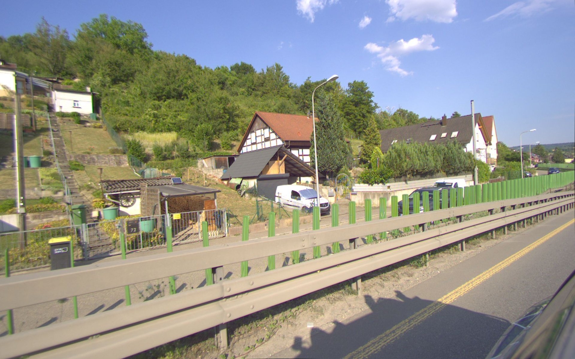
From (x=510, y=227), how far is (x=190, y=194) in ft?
38.9

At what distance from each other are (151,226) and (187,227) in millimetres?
2590

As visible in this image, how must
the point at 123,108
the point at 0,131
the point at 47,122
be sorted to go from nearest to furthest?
the point at 0,131 < the point at 47,122 < the point at 123,108

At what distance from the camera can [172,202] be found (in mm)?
15455

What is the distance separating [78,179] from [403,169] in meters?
24.1

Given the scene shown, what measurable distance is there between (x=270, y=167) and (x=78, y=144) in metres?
21.7

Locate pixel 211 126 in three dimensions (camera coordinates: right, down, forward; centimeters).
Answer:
(-1109, -729, 4570)

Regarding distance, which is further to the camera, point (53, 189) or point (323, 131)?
point (323, 131)

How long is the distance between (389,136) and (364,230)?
45358 millimetres

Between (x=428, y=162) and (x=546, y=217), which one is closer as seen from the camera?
(x=546, y=217)

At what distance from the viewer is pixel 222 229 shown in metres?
14.0

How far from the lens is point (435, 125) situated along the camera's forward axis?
48733 mm

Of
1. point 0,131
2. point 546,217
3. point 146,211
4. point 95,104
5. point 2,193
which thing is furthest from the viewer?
point 95,104

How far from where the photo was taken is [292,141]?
104ft

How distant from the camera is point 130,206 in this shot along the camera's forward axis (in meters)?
15.5

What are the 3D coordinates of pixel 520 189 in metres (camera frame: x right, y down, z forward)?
(13.00, 0.69, 16.33)

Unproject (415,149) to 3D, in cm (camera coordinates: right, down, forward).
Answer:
(1069, -210, 2408)

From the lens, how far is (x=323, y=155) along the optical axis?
24212mm

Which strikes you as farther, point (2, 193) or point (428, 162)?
point (428, 162)

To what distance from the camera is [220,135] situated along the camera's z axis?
47776mm

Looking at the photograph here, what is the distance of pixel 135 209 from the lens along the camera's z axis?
15.7 meters

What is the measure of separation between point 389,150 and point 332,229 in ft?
39.3

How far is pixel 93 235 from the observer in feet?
41.5
